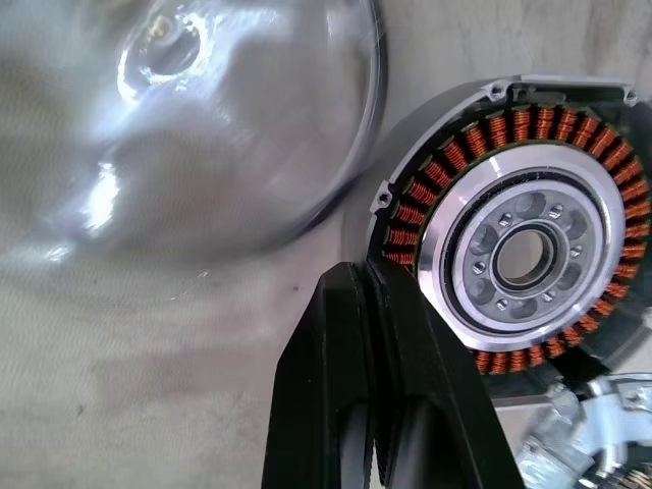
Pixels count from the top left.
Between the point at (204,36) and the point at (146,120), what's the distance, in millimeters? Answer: It comes to 27 millimeters.
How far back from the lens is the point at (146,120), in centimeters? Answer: 10.3 centimeters.
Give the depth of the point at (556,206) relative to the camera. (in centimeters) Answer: It's 10.5 centimeters away.
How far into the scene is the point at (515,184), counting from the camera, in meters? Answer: About 0.100 meters.
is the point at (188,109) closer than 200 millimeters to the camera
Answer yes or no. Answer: Yes
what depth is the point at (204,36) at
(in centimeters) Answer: Depth: 10.6 centimeters.
